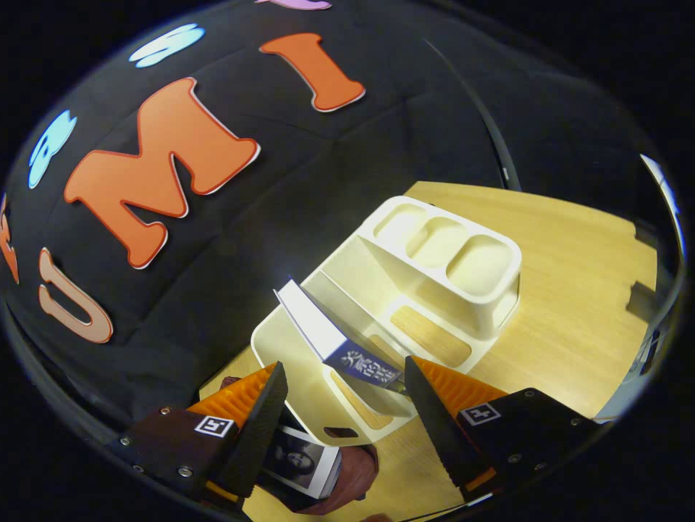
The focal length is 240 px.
Between the blue-spined book at (339,341) and the cream bookshelf at (449,254), the more distant from the lens is the cream bookshelf.
Between pixel (240,362) and pixel (334,128), the more distant from the lens is pixel (240,362).
Between pixel (189,188) and pixel (356,116), the more distant from the lens is pixel (356,116).
The camera sees pixel (389,321) at a depth of 40.7 cm.
From the lens, pixel (194,233) is about 36.9 cm away.
